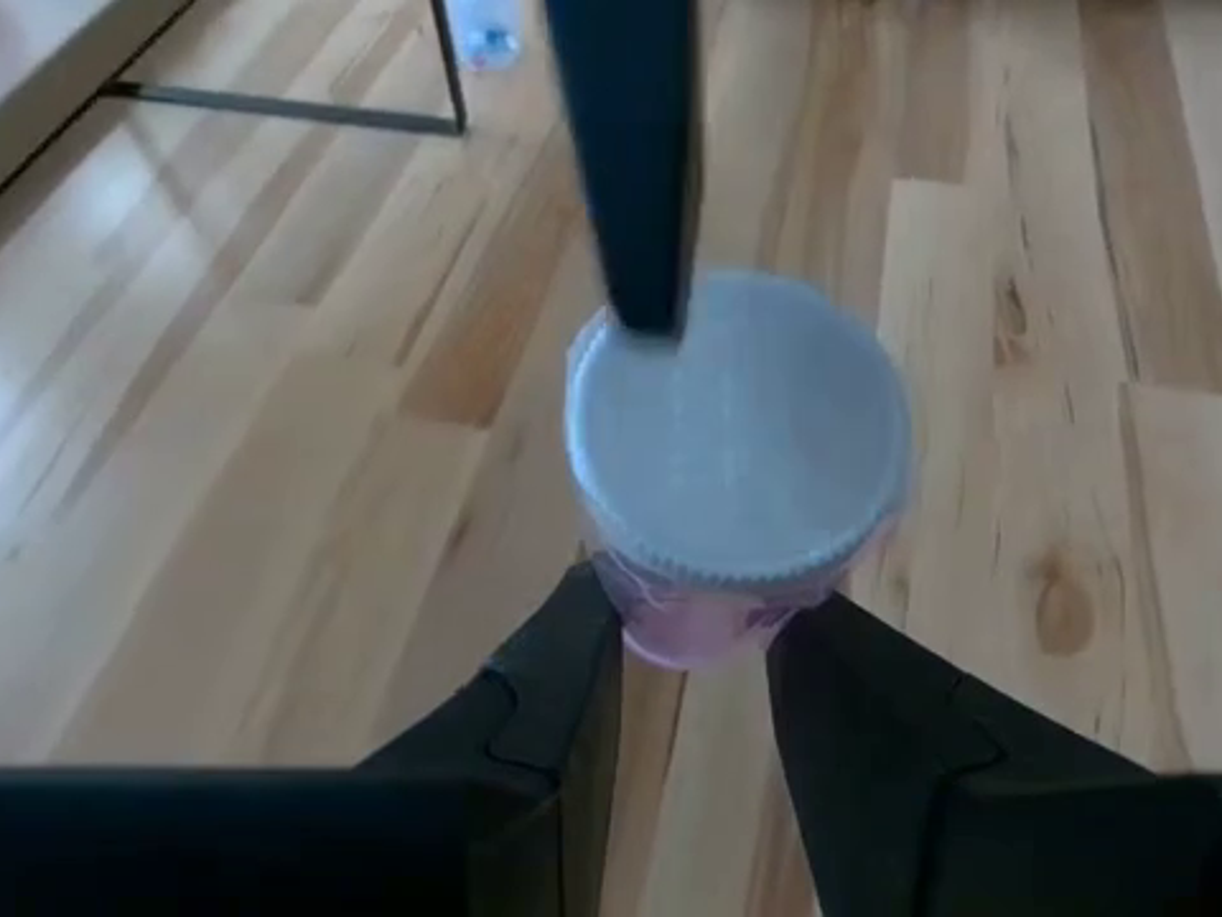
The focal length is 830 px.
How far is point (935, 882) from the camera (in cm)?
6.2
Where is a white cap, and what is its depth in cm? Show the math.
Position in the image: (737, 429)
Edges: (737, 271), (737, 589)
Apparent span = 589 - 271 = 318 px
True span: about 2.8 cm
Depth = focal length * true span / apparent span = 830 * 2.8 / 318 = 7.3 cm
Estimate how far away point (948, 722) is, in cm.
6.6
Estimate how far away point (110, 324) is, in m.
0.335
